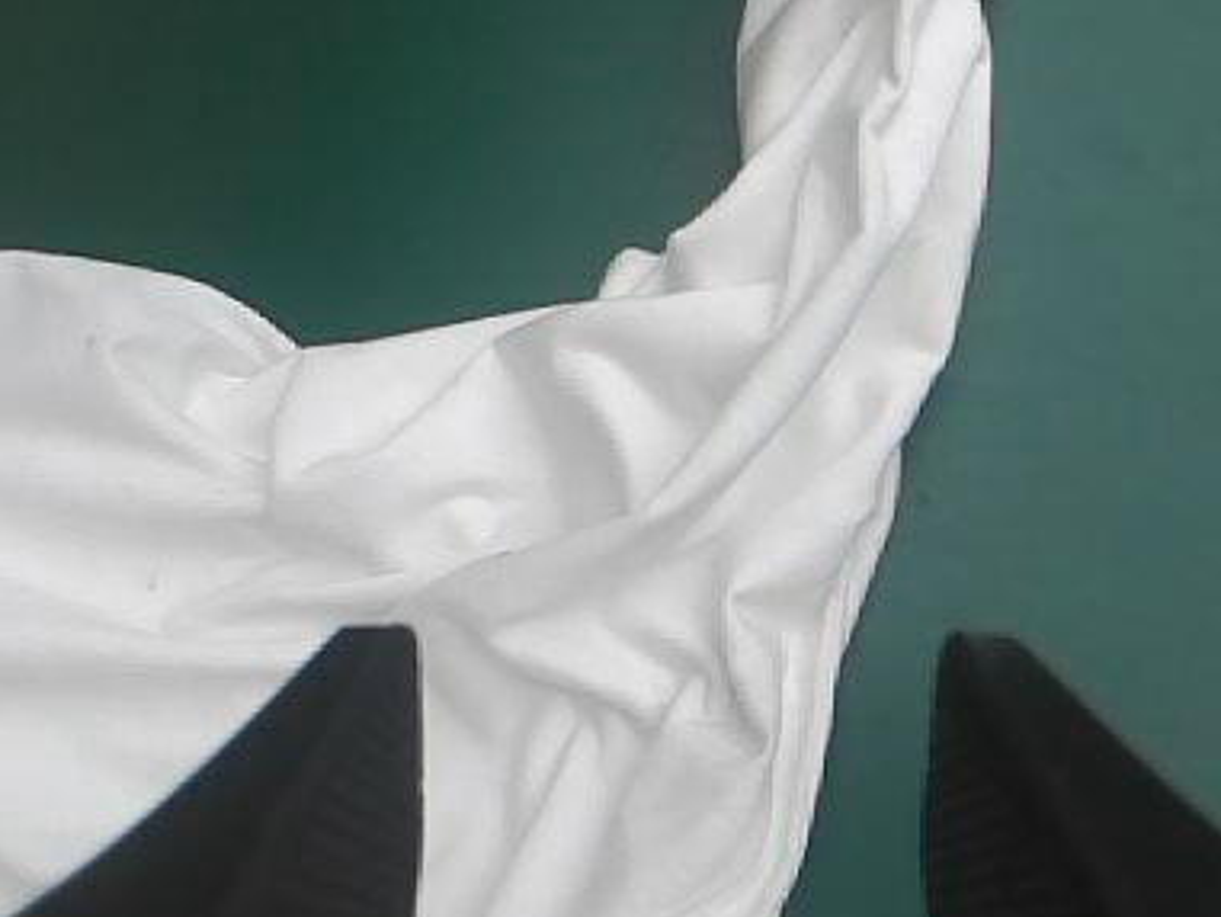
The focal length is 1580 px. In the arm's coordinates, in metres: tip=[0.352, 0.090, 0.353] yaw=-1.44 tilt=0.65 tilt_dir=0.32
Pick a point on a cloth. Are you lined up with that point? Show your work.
Cloth: pixel (1, 521)
Where the gripper would land if lowered straight down: (801, 769)
Error right in the picture ≈ -0.206 m
Error up in the picture ≈ 0.058 m
Picture right, in the arm's axes = (cos(yaw), sin(yaw)) = (cos(-1.44), sin(-1.44)) = (0.130, -0.991)
Picture up, in the arm's axes = (-sin(yaw), cos(yaw)) = (0.991, 0.130)
Move = error right × picture right + error up × picture up = -0.206 × (0.130, -0.991) + 0.058 × (0.991, 0.130) = (0.031, 0.212) m
New position = tip + move = (0.352, 0.090) + (0.031, 0.212) = (0.383, 0.302) m
Length of the move = √(0.031² + 0.212²) = 0.214 m
Lined up (within 0.02 m)? 0.214 ≥ 0.02, so no
